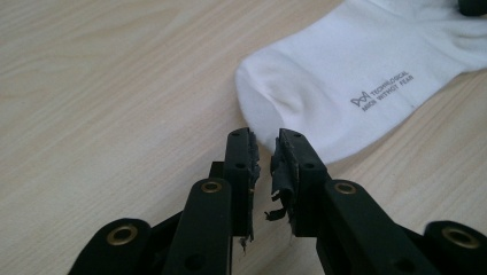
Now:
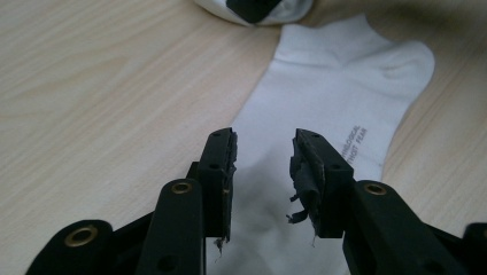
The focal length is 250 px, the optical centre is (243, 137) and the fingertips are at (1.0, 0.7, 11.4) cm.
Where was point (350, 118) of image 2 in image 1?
[403, 64]
